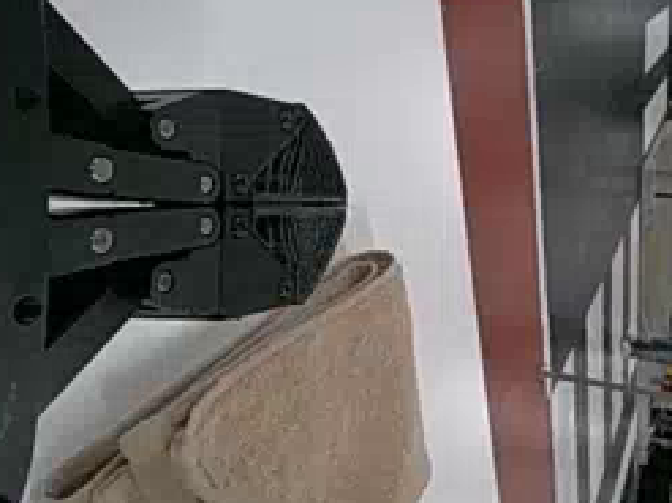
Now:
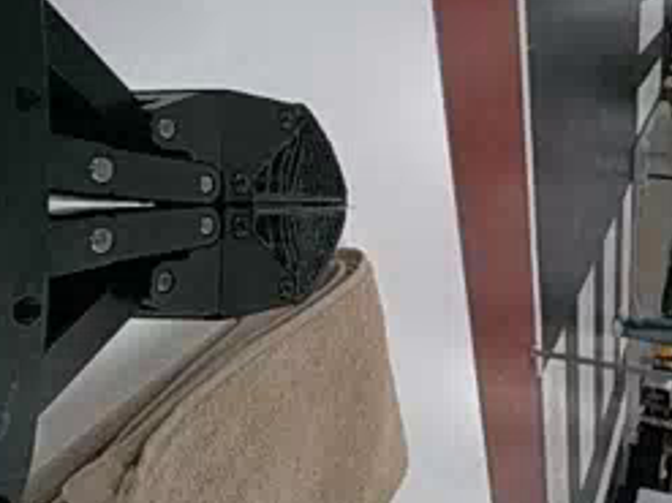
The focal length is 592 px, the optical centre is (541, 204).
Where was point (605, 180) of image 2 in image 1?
[612, 200]
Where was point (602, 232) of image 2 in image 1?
[610, 252]
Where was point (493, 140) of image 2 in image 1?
[501, 161]
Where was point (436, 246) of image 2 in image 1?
[448, 278]
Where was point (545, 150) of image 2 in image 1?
[552, 171]
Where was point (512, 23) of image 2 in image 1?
[519, 45]
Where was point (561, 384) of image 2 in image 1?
[570, 406]
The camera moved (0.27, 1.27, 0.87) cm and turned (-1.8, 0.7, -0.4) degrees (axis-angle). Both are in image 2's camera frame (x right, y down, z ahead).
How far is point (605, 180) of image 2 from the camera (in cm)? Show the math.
In image 1: (612, 200)
Lens distortion: small
Without the rotation = (612, 200) rotated by (1.8, -0.7, 0.4) degrees = (605, 182)
Disparity in y = 182 - 180 = 2 px, too small to triangulate
Depth by eye ≈ 530.0 cm
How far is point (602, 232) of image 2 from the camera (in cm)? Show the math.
In image 1: (610, 252)
Lens distortion: small
Without the rotation = (610, 252) rotated by (1.8, -0.7, 0.4) degrees = (602, 234)
Disparity in y = 234 - 232 = 2 px, too small to triangulate
Depth by eye ≈ 540.4 cm
